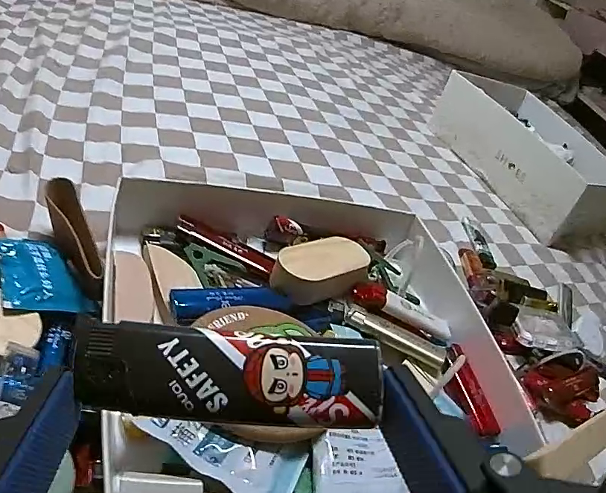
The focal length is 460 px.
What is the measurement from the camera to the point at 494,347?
319 mm

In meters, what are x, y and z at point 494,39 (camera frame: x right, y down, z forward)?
(0.571, -0.580, 1.138)

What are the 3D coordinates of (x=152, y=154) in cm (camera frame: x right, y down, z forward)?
(-14.8, -9.3, 43.2)

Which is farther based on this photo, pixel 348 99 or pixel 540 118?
pixel 540 118

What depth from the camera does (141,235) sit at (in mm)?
334

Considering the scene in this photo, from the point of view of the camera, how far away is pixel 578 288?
1.777ft

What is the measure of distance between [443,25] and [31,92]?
1.026m

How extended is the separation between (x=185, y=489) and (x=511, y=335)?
0.338 m

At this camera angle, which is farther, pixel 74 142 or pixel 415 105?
pixel 415 105

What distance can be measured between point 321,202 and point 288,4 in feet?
2.612

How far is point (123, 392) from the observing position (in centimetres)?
9.4

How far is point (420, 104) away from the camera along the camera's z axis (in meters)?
0.829

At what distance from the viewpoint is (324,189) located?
1.580 ft

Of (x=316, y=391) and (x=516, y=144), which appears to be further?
(x=516, y=144)

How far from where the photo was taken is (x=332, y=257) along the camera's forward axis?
1.132ft

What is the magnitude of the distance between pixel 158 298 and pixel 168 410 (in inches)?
8.01

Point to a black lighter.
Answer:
(228, 374)

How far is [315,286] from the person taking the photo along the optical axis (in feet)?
1.048
